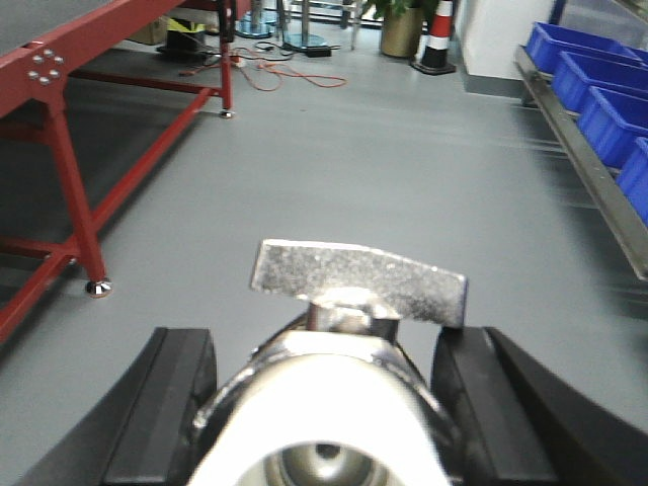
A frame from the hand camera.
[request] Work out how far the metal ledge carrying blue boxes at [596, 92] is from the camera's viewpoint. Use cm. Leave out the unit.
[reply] 187.5
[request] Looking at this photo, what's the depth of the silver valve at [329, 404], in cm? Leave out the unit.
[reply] 9.1
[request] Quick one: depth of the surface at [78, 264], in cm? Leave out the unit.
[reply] 169.4
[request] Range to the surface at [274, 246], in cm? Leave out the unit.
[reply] 12.7
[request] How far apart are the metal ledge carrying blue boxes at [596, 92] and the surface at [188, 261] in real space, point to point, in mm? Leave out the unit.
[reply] 1601
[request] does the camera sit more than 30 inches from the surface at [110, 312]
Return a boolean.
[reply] true
